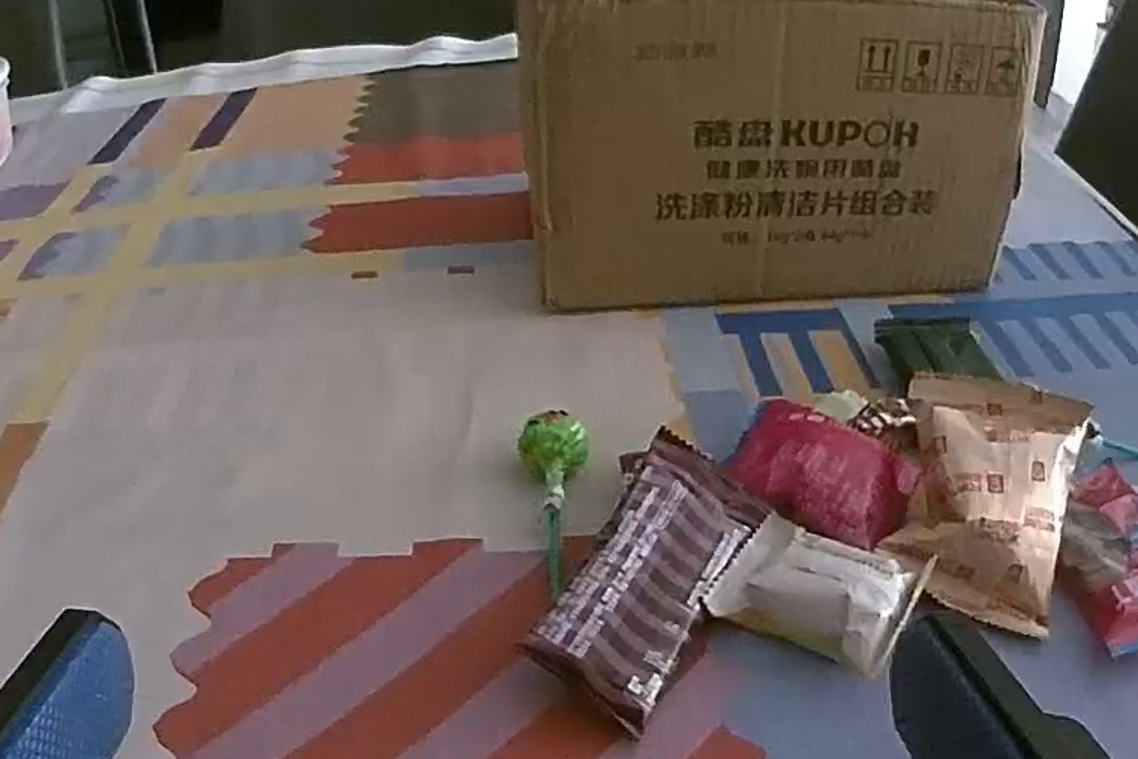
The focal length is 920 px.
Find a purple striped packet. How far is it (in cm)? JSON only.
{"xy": [616, 632], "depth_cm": 25.9}
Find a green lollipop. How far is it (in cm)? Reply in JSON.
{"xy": [551, 443], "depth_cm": 32.4}
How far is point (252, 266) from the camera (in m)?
0.485
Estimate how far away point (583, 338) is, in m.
0.410
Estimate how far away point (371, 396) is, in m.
0.385
